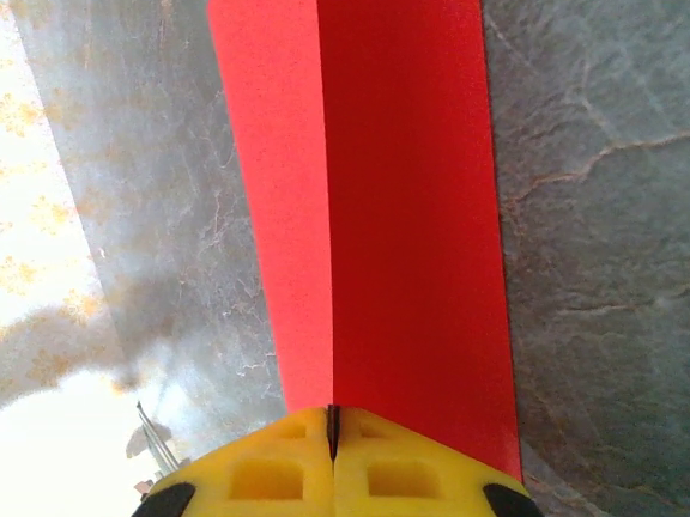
what is distance of the spot at pixel (x=38, y=249) to the camera
Measure in centimetres.
Answer:
Approx. 64.5 centimeters
Measured from the camera, is the spot at pixel (x=560, y=176) farther than the spot at pixel (x=284, y=65)? (Y/N)
Answer:
N
Depth estimate for the spot at pixel (x=94, y=148), please. Measure in centimetres.
Answer:
Approx. 37.5 centimeters
Please report the distance between the lens and the spot at pixel (x=383, y=281). Measure in centimetres.
Answer:
Approx. 7.0 centimeters
The spot at pixel (x=56, y=54) to the spot at pixel (x=38, y=249), how far? Measure in centimetres.
Answer:
Approx. 35.6 centimeters
Depth reading at the spot at pixel (x=652, y=358)? Measure in centimetres.
Answer:
Approx. 6.5 centimeters
Are the camera and the spot at pixel (x=56, y=54) separated by more than 30 centimeters? (Y/N)
Answer:
Y
